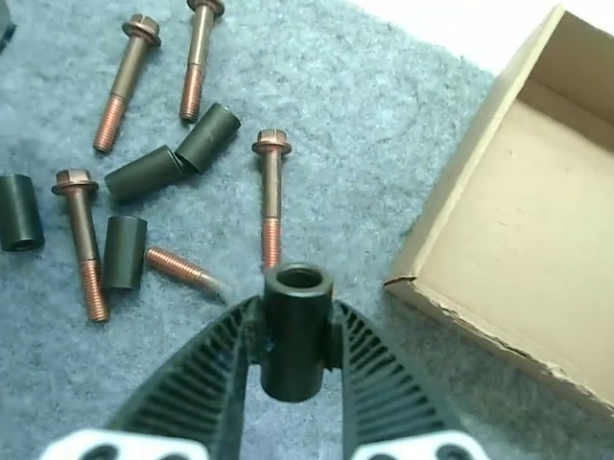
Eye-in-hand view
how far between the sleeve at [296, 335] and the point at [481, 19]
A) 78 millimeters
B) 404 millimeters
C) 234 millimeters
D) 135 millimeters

C) 234 millimeters

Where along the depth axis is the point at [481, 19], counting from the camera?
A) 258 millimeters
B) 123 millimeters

A) 258 millimeters

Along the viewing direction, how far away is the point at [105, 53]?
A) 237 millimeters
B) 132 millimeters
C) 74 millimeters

A) 237 millimeters

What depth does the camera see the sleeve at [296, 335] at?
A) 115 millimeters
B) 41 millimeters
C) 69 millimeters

A) 115 millimeters

